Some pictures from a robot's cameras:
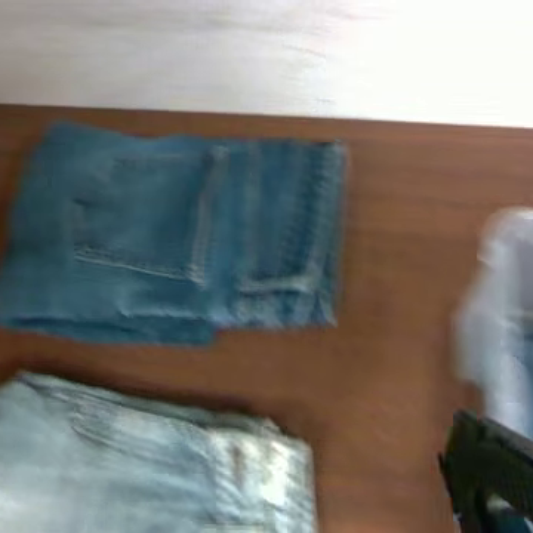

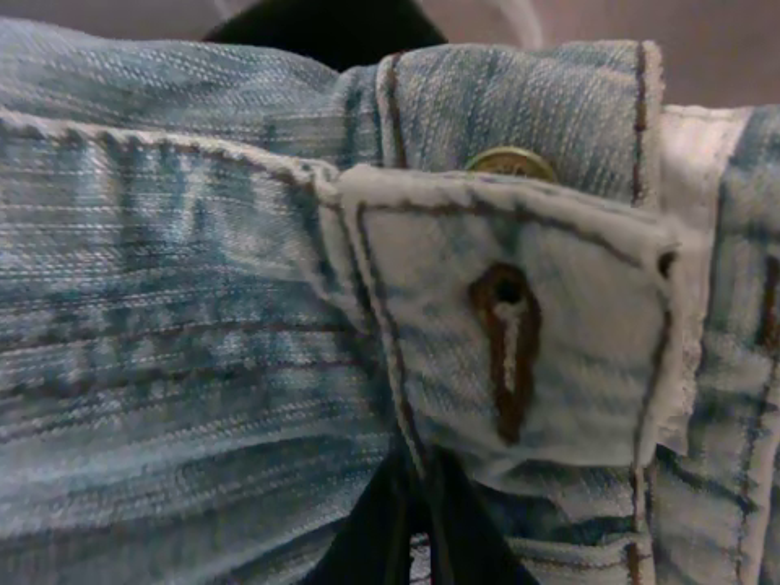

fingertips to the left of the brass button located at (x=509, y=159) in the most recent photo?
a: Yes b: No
a: Yes

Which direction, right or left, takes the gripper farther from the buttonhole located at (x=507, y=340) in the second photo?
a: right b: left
b: left

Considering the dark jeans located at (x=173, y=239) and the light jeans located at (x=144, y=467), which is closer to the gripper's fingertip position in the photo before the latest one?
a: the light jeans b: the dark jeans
a: the light jeans

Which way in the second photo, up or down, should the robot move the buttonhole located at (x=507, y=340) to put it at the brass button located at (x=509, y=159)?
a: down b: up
b: up

